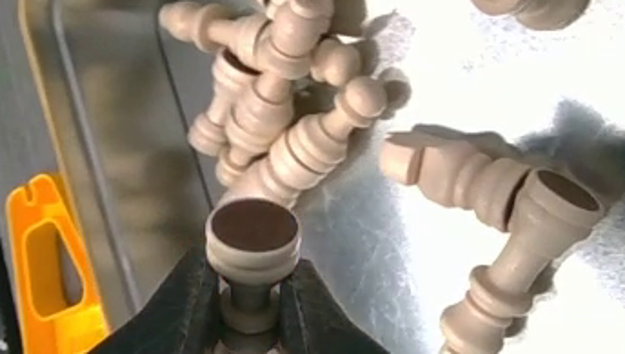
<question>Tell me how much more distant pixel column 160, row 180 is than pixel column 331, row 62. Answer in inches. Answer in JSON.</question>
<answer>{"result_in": 1.7}</answer>
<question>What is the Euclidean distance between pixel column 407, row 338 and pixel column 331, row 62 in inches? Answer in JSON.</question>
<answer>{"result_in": 3.0}</answer>
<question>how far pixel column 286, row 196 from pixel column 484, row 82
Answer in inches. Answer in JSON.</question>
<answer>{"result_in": 2.5}</answer>
